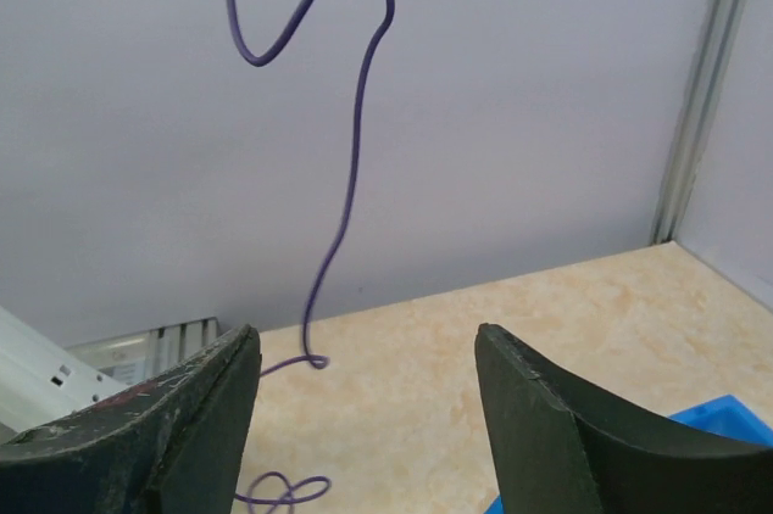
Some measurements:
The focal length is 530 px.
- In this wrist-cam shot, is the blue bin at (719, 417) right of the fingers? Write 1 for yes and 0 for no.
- 1
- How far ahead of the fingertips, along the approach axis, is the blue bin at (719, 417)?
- 10.1 centimeters
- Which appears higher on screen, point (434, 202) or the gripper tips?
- point (434, 202)
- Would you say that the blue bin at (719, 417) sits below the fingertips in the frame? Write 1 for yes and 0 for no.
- 1
